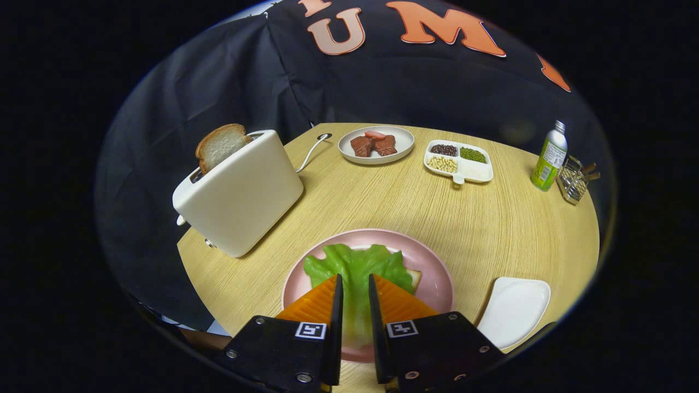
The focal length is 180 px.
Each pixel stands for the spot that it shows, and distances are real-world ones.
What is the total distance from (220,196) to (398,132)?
0.480 m

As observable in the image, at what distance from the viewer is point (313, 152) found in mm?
527

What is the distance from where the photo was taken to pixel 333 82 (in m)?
0.702

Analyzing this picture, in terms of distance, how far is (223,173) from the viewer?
19.9 centimetres

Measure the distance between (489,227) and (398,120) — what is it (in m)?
0.635

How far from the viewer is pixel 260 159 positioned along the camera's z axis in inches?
9.69

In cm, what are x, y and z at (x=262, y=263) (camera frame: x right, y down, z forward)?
(-16.2, 12.0, 26.5)

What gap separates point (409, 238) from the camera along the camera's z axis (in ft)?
0.710

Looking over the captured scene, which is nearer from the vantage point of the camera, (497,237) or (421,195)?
(497,237)

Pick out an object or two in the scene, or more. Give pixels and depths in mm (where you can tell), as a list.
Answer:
- white tray (516, 308)
- bread (415, 278): 185 mm
- green bottle (549, 158)
- pink plate (437, 273): 184 mm
- white toaster (241, 191): 235 mm
- divided white dish (475, 172): 308 mm

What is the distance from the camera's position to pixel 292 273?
0.203 m

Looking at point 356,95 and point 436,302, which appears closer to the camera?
point 436,302

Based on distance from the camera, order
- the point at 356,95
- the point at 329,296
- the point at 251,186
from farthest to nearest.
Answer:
the point at 356,95, the point at 251,186, the point at 329,296

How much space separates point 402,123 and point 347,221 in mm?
601

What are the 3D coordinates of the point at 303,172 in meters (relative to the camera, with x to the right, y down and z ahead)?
(-0.138, -0.096, 0.455)

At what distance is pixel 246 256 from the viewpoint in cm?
28.0

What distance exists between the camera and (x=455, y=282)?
7.45 inches

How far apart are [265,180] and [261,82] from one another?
3.009 ft
